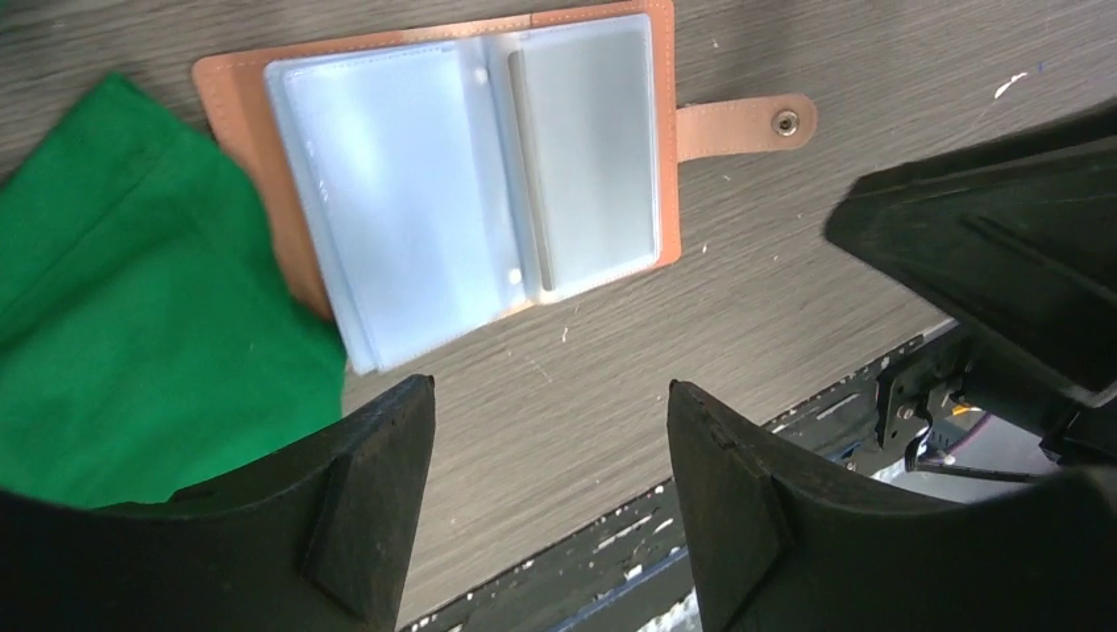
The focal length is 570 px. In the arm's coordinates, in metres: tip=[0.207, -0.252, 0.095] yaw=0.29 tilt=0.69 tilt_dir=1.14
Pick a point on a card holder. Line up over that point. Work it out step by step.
Card holder: at (459, 231)
Where the gripper would land: (461, 308)
Error right in the picture ≈ 0.000 m
Error up in the picture ≈ 0.028 m
Picture right, in the arm's axes = (cos(yaw), sin(yaw)) = (cos(0.29), sin(0.29)) = (0.958, 0.286)
Picture up, in the arm's axes = (-sin(yaw), cos(yaw)) = (-0.286, 0.958)
Move = error right × picture right + error up × picture up = 0.000 × (0.958, 0.286) + 0.028 × (-0.286, 0.958) = (-0.008, 0.027) m
New position = tip + move = (0.207, -0.252) + (-0.008, 0.027) = (0.199, -0.225) m
Length of the move = √((-0.008)² + 0.027²) = 0.028 m
Already lined up (within 0.02 m)? 0.028 ≥ 0.02, so no
